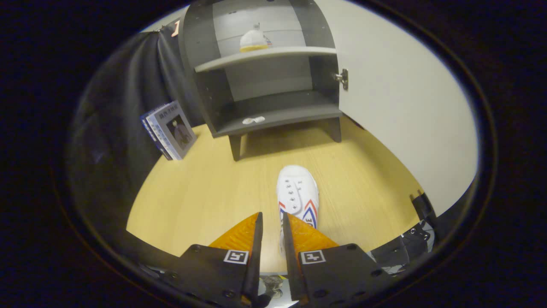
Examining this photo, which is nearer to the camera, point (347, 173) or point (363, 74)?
point (363, 74)

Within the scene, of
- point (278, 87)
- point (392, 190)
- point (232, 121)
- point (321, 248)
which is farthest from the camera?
point (278, 87)

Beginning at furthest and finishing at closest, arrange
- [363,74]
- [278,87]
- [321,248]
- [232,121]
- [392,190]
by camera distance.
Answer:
[278,87]
[232,121]
[392,190]
[363,74]
[321,248]

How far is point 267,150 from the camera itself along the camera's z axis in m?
0.437

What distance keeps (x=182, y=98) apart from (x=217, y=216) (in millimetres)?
715

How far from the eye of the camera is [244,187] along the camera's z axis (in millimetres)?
349

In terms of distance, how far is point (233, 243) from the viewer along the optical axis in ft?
0.271

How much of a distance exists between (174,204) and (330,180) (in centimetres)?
46.0

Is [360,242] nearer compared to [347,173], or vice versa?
[360,242]

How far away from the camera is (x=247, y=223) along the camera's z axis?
0.117 metres

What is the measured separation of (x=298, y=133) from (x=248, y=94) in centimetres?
29.1

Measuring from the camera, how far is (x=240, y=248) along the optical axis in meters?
0.077

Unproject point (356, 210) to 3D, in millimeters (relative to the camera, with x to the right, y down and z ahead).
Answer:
(169, 124, 248)

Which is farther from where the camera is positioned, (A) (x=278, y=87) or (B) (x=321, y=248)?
(A) (x=278, y=87)

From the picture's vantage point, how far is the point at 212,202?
32.6cm

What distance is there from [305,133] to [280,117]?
0.158m

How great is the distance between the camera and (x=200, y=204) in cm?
32.5

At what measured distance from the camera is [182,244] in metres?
0.229

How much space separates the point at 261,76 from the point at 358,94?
40.9 cm

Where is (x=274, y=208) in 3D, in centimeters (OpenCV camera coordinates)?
(-0.6, 12.3, 29.2)

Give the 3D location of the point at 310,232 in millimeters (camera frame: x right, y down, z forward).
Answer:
(28, 71, 101)

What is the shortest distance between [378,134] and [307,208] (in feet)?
0.701

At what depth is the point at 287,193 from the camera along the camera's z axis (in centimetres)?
25.8
